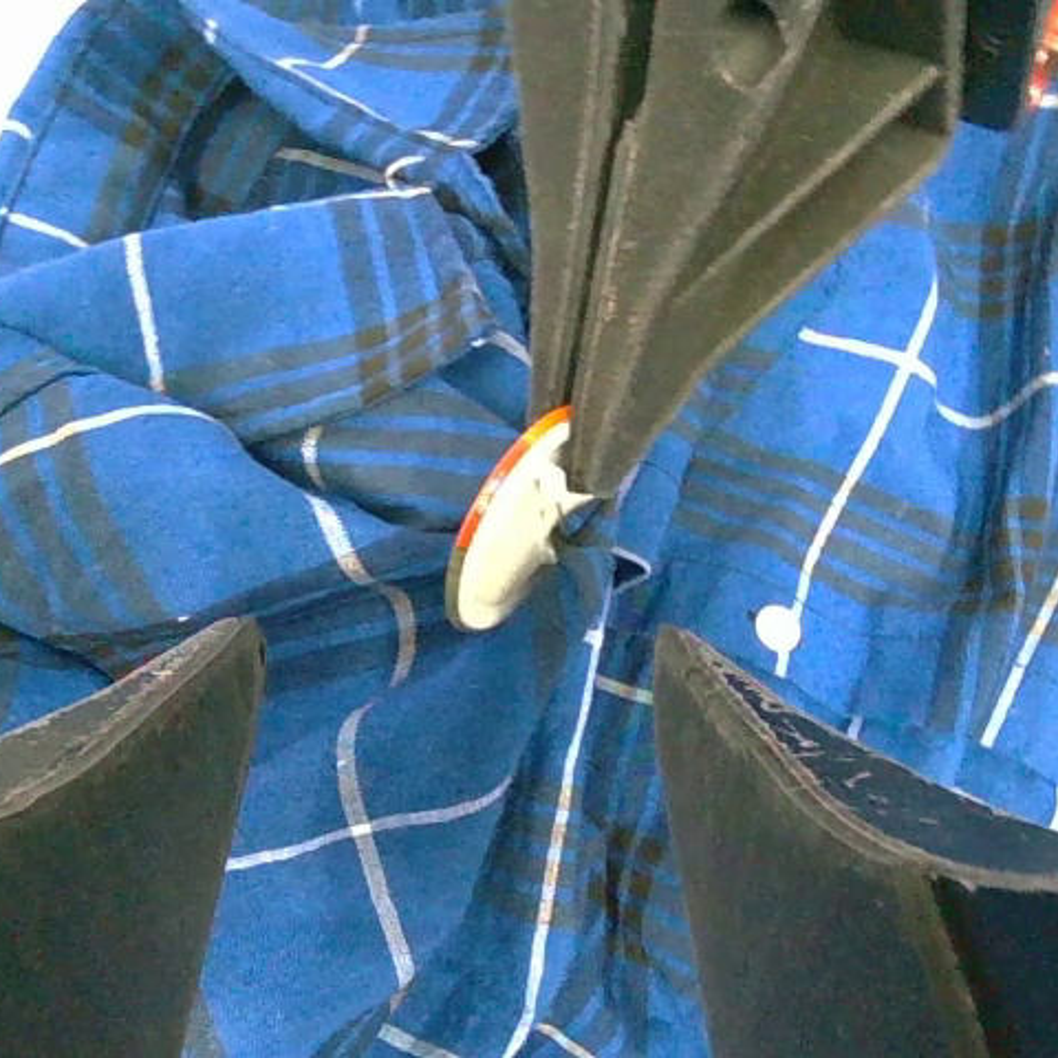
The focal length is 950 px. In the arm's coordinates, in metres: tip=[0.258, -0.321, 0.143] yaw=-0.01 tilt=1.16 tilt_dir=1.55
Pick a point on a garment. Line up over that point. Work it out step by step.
Garment: at (1037, 472)
Where the gripper would land: (458, 674)
Gap right in the picture: about 0.155 m
Gap up in the picture: about 0.064 m
Picture right, in the arm's axes = (cos(yaw), sin(yaw)) = (cos(-0.01), sin(-0.01)) = (1.000, -0.010)
Picture up, in the arm's axes = (-sin(yaw), cos(yaw)) = (0.010, 1.000)
Move = gap right * picture right + gap up * picture up = 0.155 * (1.000, -0.010) + 0.064 * (0.010, 1.000) = (0.156, 0.062) m
New position = tip + move = (0.258, -0.321) + (0.156, 0.062) = (0.414, -0.259) m
Length of the move = sqrt(0.156^2 + 0.062^2) = 0.168 m
Already lined up (within 0.02 m)? 0.168 >= 0.02, so no
